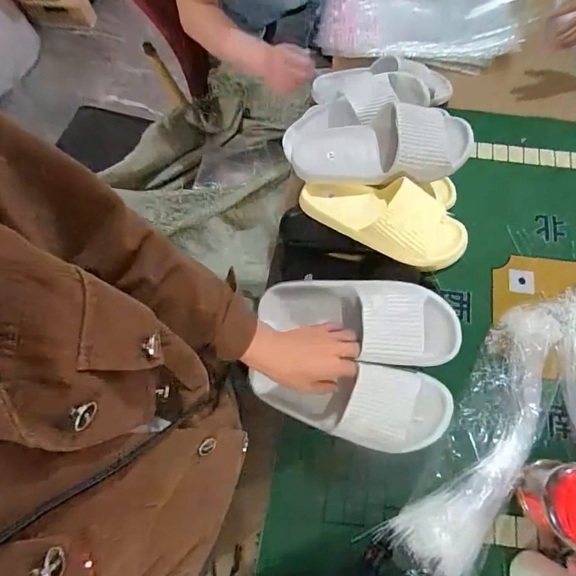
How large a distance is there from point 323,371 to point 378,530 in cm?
26.3

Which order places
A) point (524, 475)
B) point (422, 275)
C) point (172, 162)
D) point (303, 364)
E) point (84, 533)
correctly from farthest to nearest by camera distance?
point (172, 162)
point (422, 275)
point (524, 475)
point (303, 364)
point (84, 533)

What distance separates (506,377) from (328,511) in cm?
34.1

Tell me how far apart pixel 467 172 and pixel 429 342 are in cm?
43.0

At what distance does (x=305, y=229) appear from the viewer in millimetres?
678

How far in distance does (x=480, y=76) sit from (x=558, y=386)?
2.332ft

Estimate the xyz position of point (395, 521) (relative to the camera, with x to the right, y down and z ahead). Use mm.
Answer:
(154, 329, 526)

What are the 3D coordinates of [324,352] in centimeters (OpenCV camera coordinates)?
(4.7, 7.9, 46.9)

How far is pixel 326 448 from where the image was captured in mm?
586

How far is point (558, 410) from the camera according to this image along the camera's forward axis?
21.86 inches

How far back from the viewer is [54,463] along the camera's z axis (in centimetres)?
24.0

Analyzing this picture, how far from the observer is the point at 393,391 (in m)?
0.528

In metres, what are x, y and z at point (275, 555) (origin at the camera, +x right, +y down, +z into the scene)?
(-0.013, 0.377, 0.551)

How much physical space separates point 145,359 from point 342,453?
40.8 cm

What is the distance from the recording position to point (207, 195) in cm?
82.9

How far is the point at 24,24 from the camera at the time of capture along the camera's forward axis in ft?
6.641

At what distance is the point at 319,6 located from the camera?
104.6cm

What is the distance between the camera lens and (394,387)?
52.7 centimetres

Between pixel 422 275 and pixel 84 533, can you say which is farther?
pixel 422 275

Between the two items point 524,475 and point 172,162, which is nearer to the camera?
point 524,475

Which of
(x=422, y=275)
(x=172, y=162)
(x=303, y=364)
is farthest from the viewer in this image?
(x=172, y=162)

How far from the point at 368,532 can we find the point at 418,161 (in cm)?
54.5
